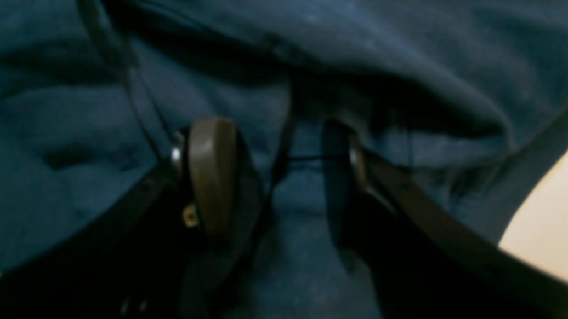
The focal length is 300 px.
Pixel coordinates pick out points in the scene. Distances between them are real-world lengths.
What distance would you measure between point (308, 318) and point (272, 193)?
4.8 cm

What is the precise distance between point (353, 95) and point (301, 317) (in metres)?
0.083

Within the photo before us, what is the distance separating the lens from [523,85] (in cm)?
10.5

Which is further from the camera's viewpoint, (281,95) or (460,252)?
(281,95)

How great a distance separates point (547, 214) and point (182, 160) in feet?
0.559

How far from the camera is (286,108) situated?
0.105 metres

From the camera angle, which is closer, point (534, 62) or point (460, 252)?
point (460, 252)

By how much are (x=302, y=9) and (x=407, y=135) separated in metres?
0.056

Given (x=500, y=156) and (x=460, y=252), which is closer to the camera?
(x=460, y=252)

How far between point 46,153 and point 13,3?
0.049 m

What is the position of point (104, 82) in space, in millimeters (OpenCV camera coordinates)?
(-60, -26, 100)

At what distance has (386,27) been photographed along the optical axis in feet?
0.311

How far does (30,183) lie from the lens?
10.7 cm

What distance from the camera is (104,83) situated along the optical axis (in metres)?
0.100

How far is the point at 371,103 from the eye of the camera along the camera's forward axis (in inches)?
4.25

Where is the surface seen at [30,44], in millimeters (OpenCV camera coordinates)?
(-78, -36, 91)

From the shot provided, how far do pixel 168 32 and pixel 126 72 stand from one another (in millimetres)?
20

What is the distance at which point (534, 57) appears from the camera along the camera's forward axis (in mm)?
105

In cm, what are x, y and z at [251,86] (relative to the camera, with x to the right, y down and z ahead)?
(-1.1, -2.5, 10.4)

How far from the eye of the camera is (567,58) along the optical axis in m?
0.105

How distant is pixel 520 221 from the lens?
5.71 inches
